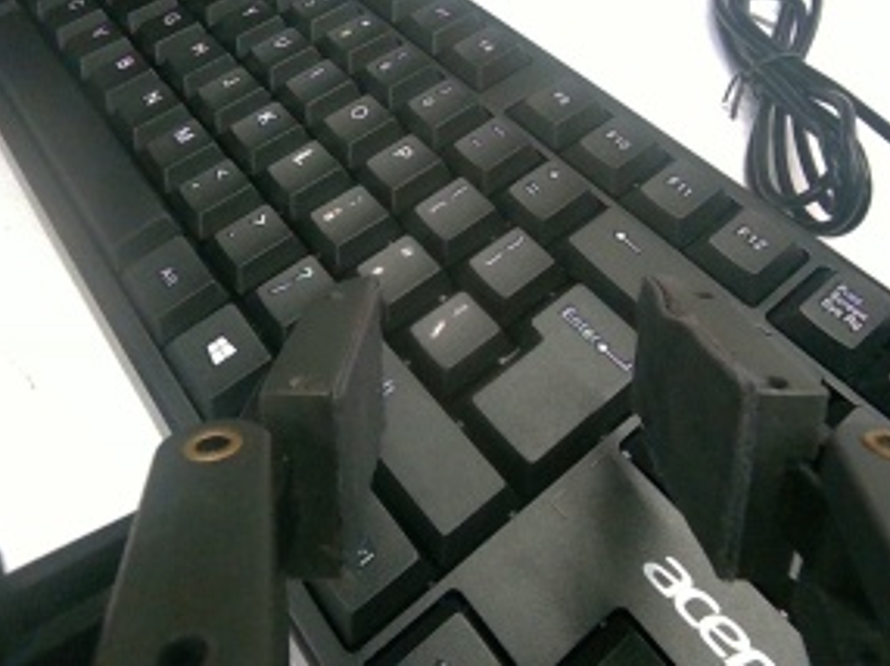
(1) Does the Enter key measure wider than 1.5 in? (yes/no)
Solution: No
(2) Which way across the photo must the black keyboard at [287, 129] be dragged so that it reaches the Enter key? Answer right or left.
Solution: right
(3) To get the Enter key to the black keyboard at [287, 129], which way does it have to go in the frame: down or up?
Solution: up
